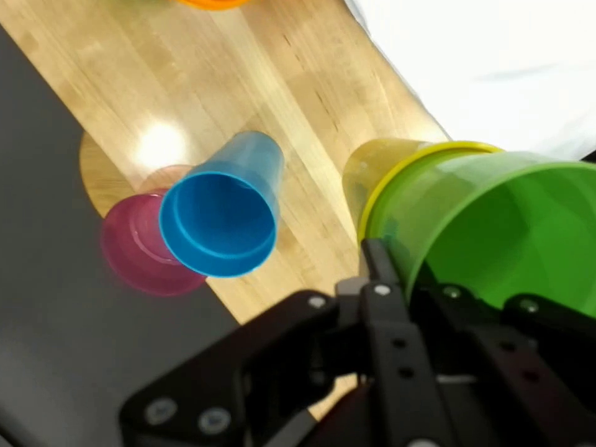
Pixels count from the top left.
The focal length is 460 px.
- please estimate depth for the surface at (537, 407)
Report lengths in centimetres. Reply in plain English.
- It's 7.5 centimeters away.
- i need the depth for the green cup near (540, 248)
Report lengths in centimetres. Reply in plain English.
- I'd say 20.5 centimeters.
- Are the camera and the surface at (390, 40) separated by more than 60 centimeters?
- No.
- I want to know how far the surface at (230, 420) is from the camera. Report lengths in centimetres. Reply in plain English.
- I'd say 8.4 centimeters.
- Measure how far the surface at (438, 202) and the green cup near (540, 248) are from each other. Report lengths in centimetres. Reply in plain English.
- Roughly 9.1 centimeters.
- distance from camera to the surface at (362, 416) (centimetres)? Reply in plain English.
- Depth: 8.4 centimeters.
